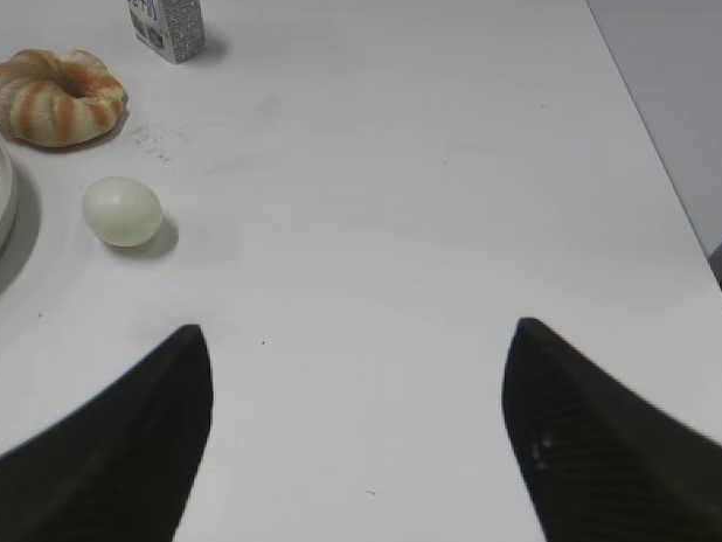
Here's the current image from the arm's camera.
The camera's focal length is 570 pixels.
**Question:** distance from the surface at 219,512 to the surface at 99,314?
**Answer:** They're about 142 mm apart.

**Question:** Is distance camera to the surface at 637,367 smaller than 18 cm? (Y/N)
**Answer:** N

